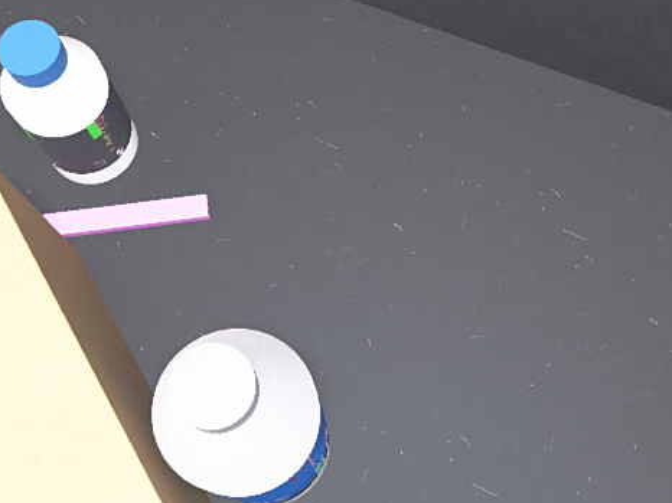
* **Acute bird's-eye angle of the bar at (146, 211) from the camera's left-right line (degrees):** 7
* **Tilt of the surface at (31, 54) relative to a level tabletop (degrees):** 0
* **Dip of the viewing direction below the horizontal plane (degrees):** 72
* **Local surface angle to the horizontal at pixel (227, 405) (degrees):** 0
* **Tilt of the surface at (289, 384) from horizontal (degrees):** 61
